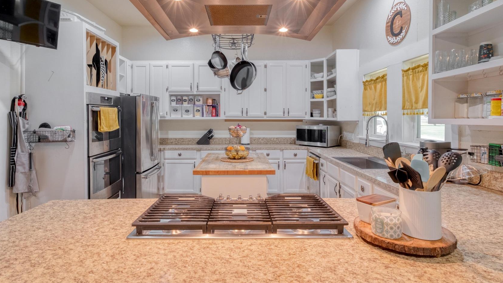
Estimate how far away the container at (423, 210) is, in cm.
100.7
